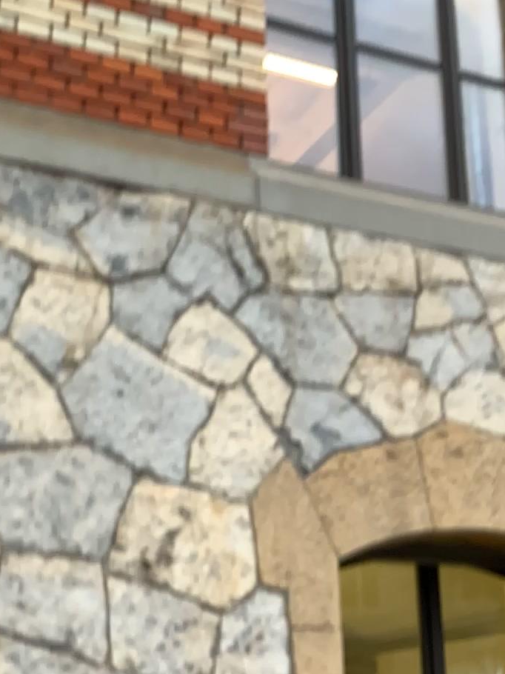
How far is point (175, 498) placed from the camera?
4136 millimetres

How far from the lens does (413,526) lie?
14.8 ft

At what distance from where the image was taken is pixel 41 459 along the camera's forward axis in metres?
3.97

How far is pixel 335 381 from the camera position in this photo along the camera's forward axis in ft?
15.0

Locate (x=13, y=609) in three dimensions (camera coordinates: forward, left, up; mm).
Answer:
(3763, 763, -870)

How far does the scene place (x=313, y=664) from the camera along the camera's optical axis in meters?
4.13

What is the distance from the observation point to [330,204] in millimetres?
4857

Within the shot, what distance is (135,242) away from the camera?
4.38 m

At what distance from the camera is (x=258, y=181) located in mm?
4736

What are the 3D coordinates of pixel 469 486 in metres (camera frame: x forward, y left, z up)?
(4.68, -0.86, -0.60)

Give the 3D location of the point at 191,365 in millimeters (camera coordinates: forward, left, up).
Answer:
(4332, 222, -103)

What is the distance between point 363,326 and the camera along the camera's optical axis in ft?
15.5
